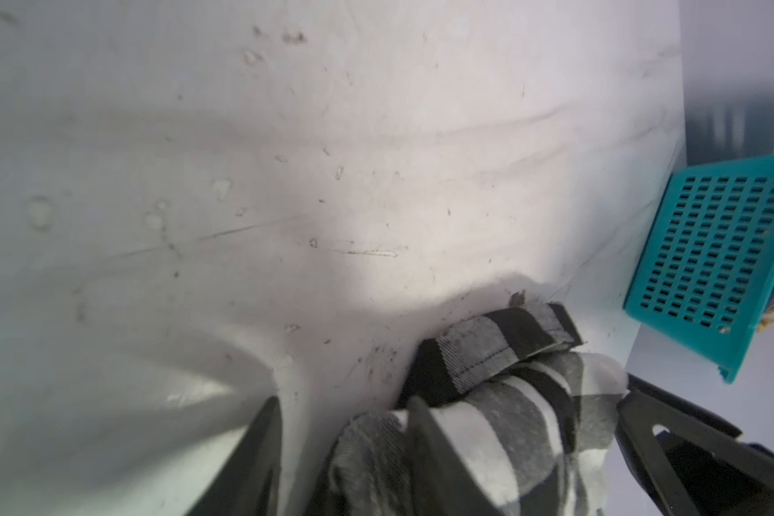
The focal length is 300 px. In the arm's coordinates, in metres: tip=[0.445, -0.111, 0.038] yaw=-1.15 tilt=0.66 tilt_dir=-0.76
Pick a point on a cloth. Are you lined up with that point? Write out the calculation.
Cloth: pixel (523, 399)
Where the gripper would land if it went straight down: (319, 386)
Offset right in the picture ≈ 0.079 m
Offset up in the picture ≈ -0.019 m
Picture right, in the arm's axes = (cos(yaw), sin(yaw)) = (cos(-1.15), sin(-1.15)) = (0.408, -0.913)
Picture up, in the arm's axes = (-sin(yaw), cos(yaw)) = (0.913, 0.408)
Move = offset right × picture right + offset up × picture up = 0.079 × (0.408, -0.913) + (-0.019) × (0.913, 0.408) = (0.015, -0.080) m
Target = tip + move = (0.445, -0.111) + (0.015, -0.080) = (0.460, -0.191) m
Distance to move = √(0.015² + (-0.080)²) = 0.081 m
Lined up (within 0.02 m)? 0.081 ≥ 0.02, so no
